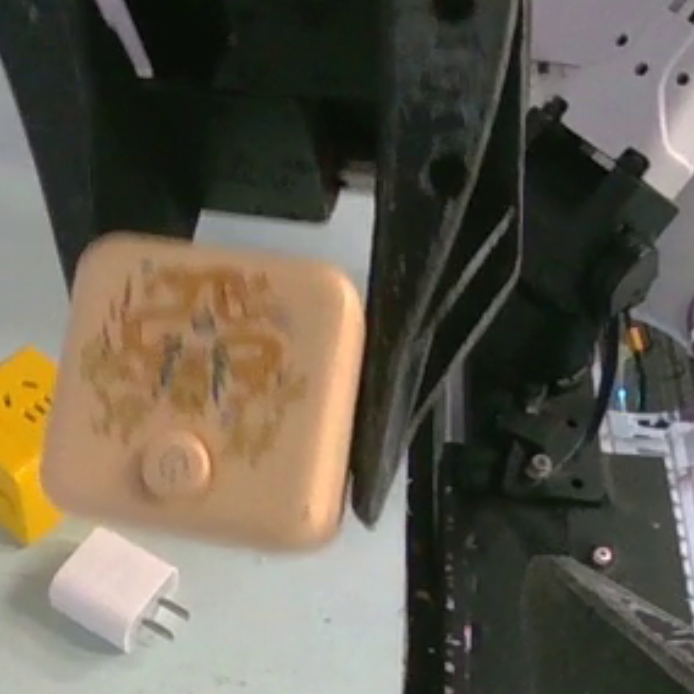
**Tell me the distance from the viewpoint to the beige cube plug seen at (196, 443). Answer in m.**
Looks like 0.198 m.

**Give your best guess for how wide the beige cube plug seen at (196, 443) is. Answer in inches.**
The beige cube plug seen at (196, 443): about 2.2 in.

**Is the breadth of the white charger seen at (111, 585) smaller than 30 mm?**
no

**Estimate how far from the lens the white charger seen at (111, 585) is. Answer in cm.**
Estimated at 46.8 cm.

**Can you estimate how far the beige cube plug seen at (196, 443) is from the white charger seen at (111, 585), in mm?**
About 281 mm apart.

